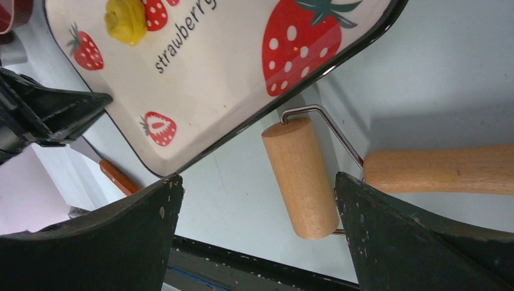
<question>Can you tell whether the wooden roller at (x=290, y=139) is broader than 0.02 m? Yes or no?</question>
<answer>Yes.</answer>
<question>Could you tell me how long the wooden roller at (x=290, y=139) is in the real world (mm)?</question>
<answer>96 mm.</answer>
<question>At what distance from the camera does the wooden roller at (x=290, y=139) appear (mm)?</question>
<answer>189 mm.</answer>
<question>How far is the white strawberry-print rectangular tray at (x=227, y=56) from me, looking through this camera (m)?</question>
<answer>0.223 m.</answer>
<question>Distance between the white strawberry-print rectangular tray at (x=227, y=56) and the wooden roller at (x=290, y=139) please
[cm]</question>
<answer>9.4 cm.</answer>
